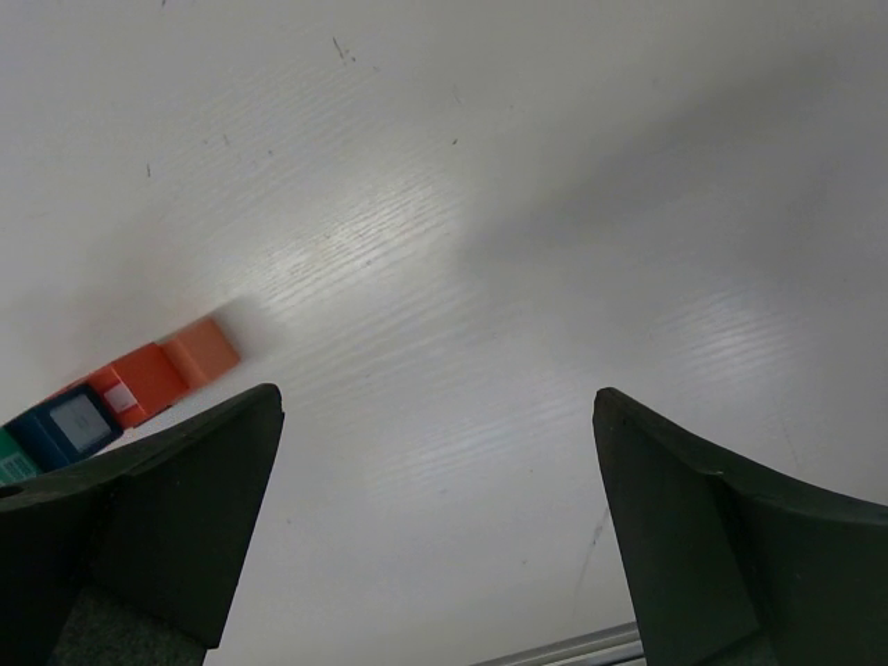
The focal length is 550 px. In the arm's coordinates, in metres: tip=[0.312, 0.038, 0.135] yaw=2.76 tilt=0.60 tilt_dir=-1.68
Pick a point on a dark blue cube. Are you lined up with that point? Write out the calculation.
Dark blue cube: pixel (70, 426)
Where the gripper would land, going straight down: (491, 297)
Offset right in the picture ≈ -0.167 m
Offset up in the picture ≈ -0.043 m
Picture right, in the arm's axes = (cos(yaw), sin(yaw)) = (cos(2.76), sin(2.76)) = (-0.928, 0.372)
Picture up, in the arm's axes = (-sin(yaw), cos(yaw)) = (-0.372, -0.928)
Move = offset right × picture right + offset up × picture up = -0.167 × (-0.928, 0.372) + (-0.043) × (-0.372, -0.928) = (0.171, -0.022) m
Goal = tip + move = (0.312, 0.038) + (0.171, -0.022) = (0.483, 0.016) m
Length of the move = √(0.171² + (-0.022)²) = 0.172 m
Lined up (within 0.02 m)? 0.172 ≥ 0.02, so no
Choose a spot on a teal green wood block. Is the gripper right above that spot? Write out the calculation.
Teal green wood block: pixel (17, 468)
Where the gripper would land, going straight down: (491, 297)
Offset right in the picture ≈ -0.178 m
Offset up in the picture ≈ -0.055 m
Picture right, in the arm's axes = (cos(yaw), sin(yaw)) = (cos(2.76), sin(2.76)) = (-0.928, 0.372)
Picture up, in the arm's axes = (-sin(yaw), cos(yaw)) = (-0.372, -0.928)
Move = offset right × picture right + offset up × picture up = -0.178 × (-0.928, 0.372) + (-0.055) × (-0.372, -0.928) = (0.186, -0.015) m
Goal = tip + move = (0.312, 0.038) + (0.186, -0.015) = (0.498, 0.023) m
Length of the move = √(0.186² + (-0.015)²) = 0.187 m
Lined up (within 0.02 m)? 0.187 ≥ 0.02, so no
